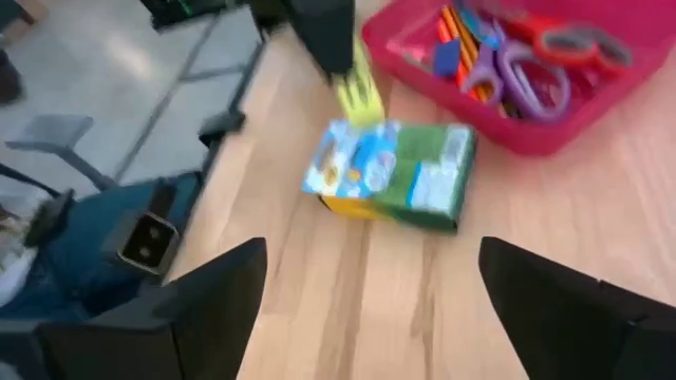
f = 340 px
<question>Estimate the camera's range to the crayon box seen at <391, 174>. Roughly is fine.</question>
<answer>The crayon box seen at <391, 174> sits about 24 centimetres away.</answer>
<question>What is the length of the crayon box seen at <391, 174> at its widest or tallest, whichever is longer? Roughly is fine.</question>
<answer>Approximately 12 centimetres.</answer>
